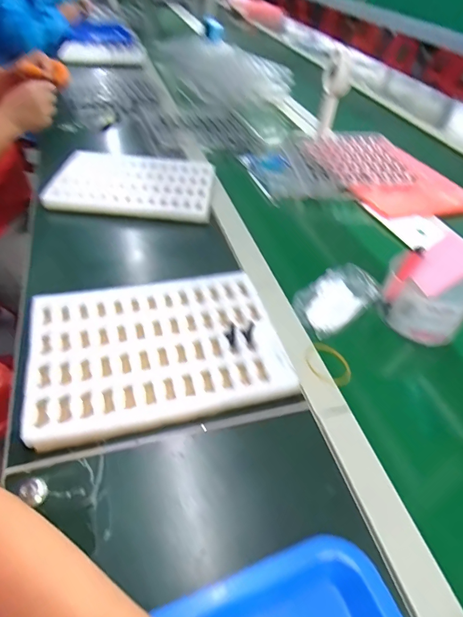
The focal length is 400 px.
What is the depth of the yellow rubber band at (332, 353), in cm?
48.0
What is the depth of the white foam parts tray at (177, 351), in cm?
46.3
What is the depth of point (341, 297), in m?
0.538
